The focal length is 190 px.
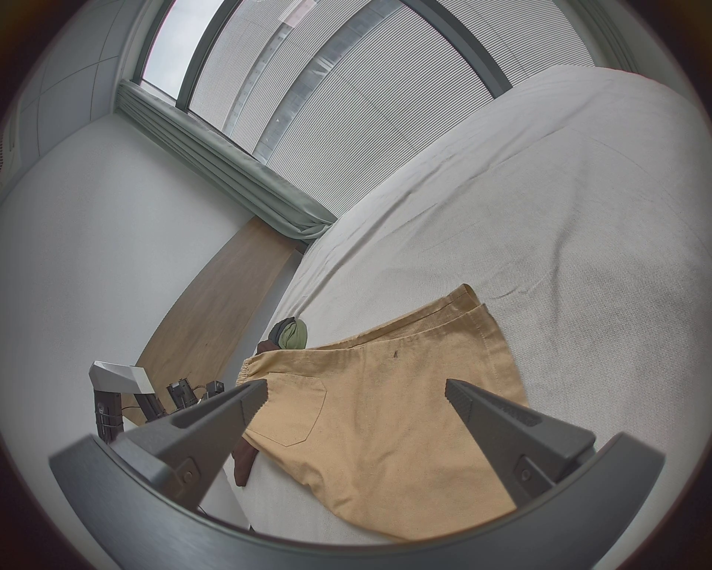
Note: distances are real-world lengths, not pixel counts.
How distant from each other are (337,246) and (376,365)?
26.48 inches

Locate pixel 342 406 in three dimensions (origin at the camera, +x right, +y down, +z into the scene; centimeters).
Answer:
(-1.8, 16.4, 23.4)

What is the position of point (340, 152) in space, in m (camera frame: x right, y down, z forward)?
(-0.087, -0.804, 1.022)

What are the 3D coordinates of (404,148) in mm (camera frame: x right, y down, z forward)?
(279, -784, 941)

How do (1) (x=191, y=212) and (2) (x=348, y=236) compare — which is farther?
(1) (x=191, y=212)

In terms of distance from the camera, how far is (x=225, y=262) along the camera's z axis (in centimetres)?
101.2

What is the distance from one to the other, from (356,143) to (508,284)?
1154 millimetres

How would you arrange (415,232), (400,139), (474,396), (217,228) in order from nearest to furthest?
(474,396) → (415,232) → (400,139) → (217,228)

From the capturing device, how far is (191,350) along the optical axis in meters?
0.714

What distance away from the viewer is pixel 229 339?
86.0cm

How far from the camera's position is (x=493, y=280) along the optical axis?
8.06 inches

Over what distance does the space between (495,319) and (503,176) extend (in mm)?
294

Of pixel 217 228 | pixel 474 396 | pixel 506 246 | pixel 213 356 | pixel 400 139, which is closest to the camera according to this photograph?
pixel 474 396

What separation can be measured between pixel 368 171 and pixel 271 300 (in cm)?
98.9

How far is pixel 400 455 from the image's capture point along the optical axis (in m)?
0.145

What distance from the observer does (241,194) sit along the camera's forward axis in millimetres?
1134

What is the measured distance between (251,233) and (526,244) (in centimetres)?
141.1

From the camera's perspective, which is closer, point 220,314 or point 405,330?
point 405,330

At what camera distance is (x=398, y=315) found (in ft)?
1.002

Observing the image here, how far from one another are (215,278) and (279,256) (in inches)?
18.11

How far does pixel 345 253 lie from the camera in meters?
0.692

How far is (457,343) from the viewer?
0.198 meters
